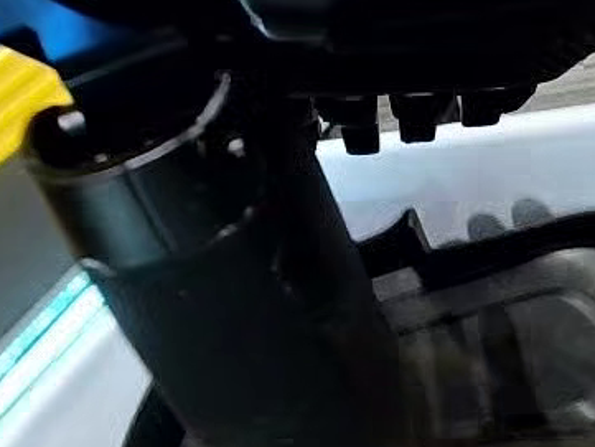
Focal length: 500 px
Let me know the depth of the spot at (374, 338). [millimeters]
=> Close to 71 millimeters.
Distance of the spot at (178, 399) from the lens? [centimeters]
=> About 6.5 centimeters from the camera.
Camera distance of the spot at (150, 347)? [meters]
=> Depth: 0.063 meters.
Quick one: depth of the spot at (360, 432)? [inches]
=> Depth: 2.7 inches.
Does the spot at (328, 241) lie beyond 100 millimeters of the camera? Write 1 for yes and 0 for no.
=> 0
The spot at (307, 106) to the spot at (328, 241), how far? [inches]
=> 0.7 inches
